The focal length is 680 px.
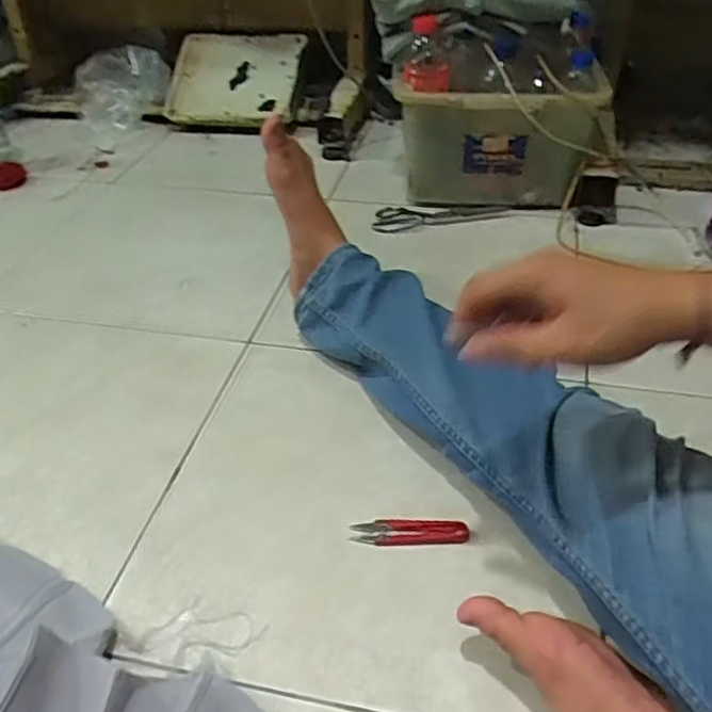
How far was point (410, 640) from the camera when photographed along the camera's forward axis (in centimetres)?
53.9

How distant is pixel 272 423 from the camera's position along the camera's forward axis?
0.730 meters

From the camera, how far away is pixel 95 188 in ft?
3.918

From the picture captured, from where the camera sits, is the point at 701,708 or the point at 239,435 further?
the point at 239,435

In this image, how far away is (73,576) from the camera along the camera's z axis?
585 millimetres

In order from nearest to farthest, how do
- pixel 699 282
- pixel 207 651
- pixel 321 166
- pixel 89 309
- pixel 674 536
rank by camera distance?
pixel 699 282 → pixel 674 536 → pixel 207 651 → pixel 89 309 → pixel 321 166

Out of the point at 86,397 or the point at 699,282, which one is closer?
the point at 699,282

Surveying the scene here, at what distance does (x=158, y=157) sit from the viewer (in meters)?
1.291

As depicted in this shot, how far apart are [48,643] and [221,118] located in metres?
1.104

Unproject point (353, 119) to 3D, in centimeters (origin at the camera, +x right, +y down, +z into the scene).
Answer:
(-0.5, -45.3, 130.5)

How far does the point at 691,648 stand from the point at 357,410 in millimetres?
408

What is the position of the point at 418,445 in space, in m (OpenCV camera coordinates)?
(0.065, 0.092, 0.705)

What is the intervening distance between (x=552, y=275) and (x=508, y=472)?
215 millimetres

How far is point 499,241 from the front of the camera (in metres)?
1.052

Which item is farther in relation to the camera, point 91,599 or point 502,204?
point 502,204

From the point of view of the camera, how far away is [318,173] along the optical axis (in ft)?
4.161

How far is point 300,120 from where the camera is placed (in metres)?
1.379

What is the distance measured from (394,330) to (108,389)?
1.128 ft

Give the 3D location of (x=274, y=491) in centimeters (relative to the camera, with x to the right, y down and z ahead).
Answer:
(-7.9, 13.1, 65.6)

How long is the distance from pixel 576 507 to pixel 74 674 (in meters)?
0.383

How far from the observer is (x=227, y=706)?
490mm

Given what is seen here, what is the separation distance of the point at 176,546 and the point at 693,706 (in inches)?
16.34

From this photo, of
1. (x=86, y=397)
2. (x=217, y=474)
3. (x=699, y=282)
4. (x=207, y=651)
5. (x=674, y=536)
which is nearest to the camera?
(x=699, y=282)
